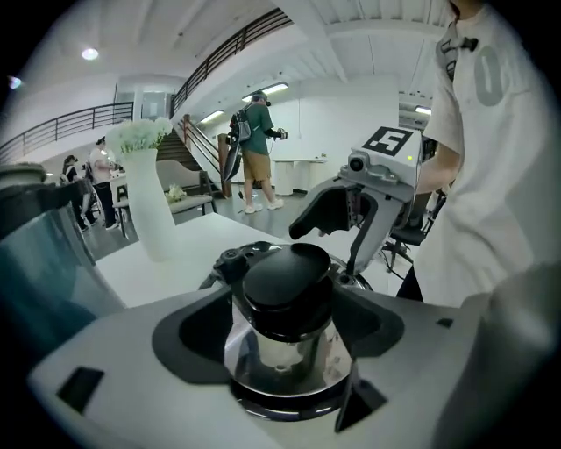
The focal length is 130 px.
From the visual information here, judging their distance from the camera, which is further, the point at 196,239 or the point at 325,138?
the point at 325,138

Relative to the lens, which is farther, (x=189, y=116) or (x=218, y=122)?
(x=218, y=122)

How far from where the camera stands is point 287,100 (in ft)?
7.832

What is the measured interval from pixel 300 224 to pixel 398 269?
1.698 m

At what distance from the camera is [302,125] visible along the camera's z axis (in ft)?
8.096

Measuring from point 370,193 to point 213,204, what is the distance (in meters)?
1.081

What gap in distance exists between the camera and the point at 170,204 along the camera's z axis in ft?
2.310

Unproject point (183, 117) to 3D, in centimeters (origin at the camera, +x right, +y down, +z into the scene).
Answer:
(-304.6, -318.3, 279.0)

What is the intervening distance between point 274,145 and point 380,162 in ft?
11.099

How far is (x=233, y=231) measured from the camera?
38.5cm

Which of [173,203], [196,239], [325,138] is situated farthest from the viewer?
[325,138]

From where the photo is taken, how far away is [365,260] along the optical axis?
0.098 metres

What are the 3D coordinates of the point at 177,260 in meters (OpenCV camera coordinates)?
(-0.242, 0.084, 0.247)

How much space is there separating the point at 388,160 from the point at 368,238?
97mm

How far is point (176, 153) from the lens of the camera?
2748 mm

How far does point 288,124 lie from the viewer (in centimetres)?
259.3

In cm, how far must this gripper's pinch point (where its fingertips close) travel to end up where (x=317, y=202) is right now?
10.6

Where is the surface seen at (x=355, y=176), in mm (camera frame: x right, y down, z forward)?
(94, -61, 158)

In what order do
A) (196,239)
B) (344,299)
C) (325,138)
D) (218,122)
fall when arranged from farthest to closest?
(218,122) → (325,138) → (196,239) → (344,299)

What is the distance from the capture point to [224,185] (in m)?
2.558

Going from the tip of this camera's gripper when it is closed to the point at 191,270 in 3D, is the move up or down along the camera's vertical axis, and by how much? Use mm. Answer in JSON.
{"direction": "down", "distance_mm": 43}

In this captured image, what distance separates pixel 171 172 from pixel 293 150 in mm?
2536

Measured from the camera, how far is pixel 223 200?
2.593 meters

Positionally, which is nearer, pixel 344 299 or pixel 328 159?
pixel 344 299

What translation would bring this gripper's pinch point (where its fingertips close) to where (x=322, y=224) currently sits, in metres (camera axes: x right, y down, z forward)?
(0.045, -0.051, 0.073)

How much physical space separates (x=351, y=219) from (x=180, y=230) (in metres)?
0.475

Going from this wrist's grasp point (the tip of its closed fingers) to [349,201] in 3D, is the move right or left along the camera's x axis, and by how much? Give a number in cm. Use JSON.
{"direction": "right", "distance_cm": 8.0}
